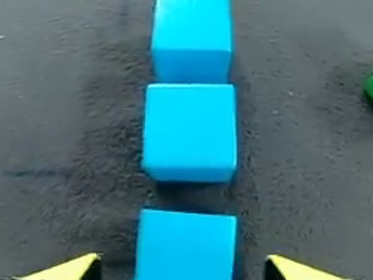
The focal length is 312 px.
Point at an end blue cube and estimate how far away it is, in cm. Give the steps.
Pixel: (185, 258)
Edges: (136, 257), (234, 264)
Size in pixels = √((234 - 136)² + (264 - 257)²) = 98 px
True size ≈ 3.0 cm
Distance from the camera = focal length × true size / size in pixels = 312 × 3.0 / 98 = 9.6 cm
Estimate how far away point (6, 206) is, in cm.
12.7
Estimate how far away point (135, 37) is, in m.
0.148
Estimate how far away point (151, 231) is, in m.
0.094
